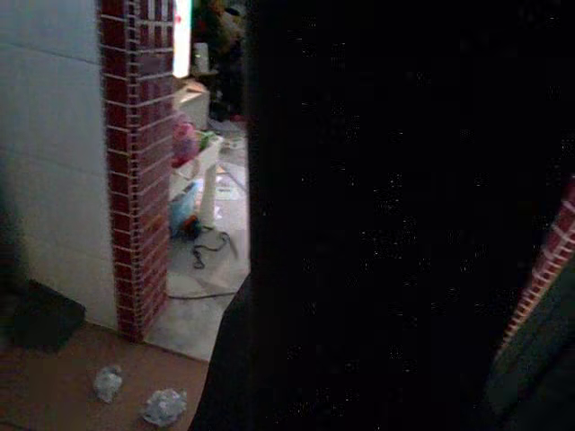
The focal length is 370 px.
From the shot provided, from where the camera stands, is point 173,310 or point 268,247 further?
point 173,310

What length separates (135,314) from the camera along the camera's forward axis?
0.995 meters

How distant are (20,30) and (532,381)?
1.322 m

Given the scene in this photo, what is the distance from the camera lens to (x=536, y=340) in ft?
2.641

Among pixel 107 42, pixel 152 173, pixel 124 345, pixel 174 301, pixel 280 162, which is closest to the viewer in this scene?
pixel 280 162

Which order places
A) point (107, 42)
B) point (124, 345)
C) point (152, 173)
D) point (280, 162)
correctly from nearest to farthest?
point (280, 162)
point (107, 42)
point (152, 173)
point (124, 345)

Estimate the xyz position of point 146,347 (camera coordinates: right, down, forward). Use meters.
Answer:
(-0.389, 0.386, 1.040)

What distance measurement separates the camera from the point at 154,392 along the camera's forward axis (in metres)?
0.934

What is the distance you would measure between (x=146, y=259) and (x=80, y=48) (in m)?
0.505

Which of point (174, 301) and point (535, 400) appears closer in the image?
point (535, 400)

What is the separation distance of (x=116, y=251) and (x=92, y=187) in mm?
167

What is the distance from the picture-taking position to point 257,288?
0.065m

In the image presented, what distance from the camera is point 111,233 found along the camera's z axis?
0.871 meters

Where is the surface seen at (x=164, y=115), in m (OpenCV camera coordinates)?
(-0.275, -0.223, 0.846)

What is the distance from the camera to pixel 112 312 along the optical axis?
3.375ft

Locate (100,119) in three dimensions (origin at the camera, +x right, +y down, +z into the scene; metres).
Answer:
(-0.374, -0.187, 0.747)

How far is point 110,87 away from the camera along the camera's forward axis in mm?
701

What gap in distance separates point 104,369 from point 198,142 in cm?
70.8

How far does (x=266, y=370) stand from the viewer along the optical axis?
7.2 centimetres

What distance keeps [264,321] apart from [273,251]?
0.046 feet

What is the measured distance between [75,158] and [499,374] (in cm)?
110.2

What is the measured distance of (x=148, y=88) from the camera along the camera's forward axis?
746 millimetres
